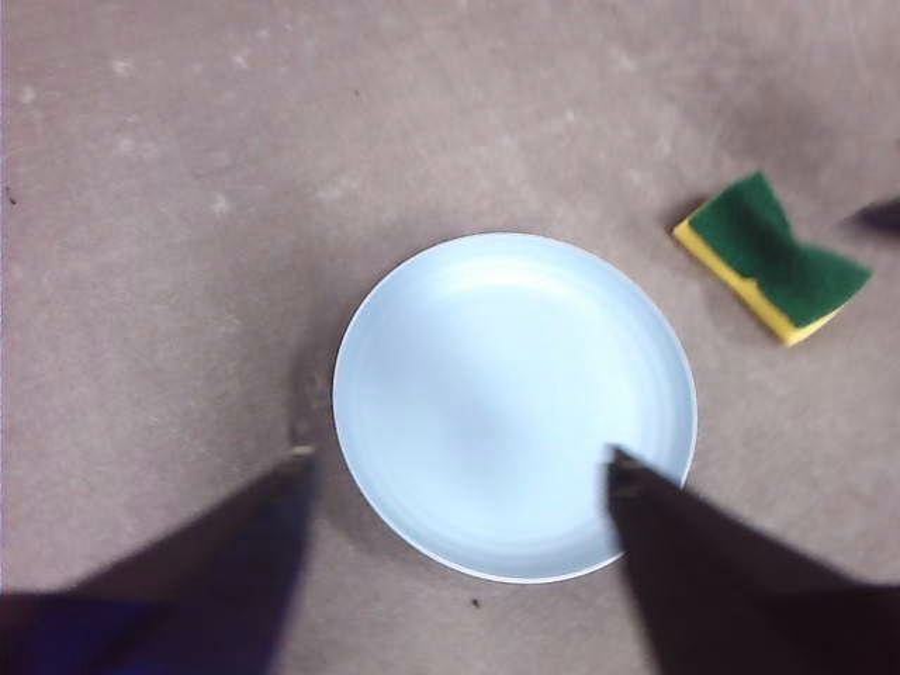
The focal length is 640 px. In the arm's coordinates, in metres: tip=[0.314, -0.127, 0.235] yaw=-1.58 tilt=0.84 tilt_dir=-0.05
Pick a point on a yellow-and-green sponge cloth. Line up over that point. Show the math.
Yellow-and-green sponge cloth: at (795, 284)
Spot straight below the gripper: (443, 593)
Error right in the image: about 0.211 m
Error up in the image: about 0.171 m
Image right, in the arm's axes = (cos(yaw), sin(yaw)) = (cos(-1.58), sin(-1.58)) = (-0.009, -1.000)
Image up, in the arm's axes = (-sin(yaw), cos(yaw)) = (1.000, -0.009)
Move = error right * image right + error up * image up = 0.211 * (-0.009, -1.000) + 0.171 * (1.000, -0.009) = (0.169, -0.213) m
Target = tip + move = (0.314, -0.127) + (0.169, -0.213) = (0.483, -0.340) m
Distance to move = sqrt(0.169^2 + (-0.213)^2) = 0.272 m
Lined up already (within 0.02 m)? 0.272 >= 0.02, so no
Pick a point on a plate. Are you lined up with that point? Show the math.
Plate: at (504, 357)
Spot straight below the gripper: (443, 593)
Error right in the image: about 0.036 m
Error up in the image: about 0.131 m
Image right, in the arm's axes = (cos(yaw), sin(yaw)) = (cos(-1.58), sin(-1.58)) = (-0.009, -1.000)
Image up, in the arm's axes = (-sin(yaw), cos(yaw)) = (1.000, -0.009)
Move = error right * image right + error up * image up = 0.036 * (-0.009, -1.000) + 0.131 * (1.000, -0.009) = (0.131, -0.037) m
Target = tip + move = (0.314, -0.127) + (0.131, -0.037) = (0.445, -0.164) m
Distance to move = sqrt(0.131^2 + (-0.037)^2) = 0.136 m
Lined up (within 0.02 m)? 0.136 >= 0.02, so no
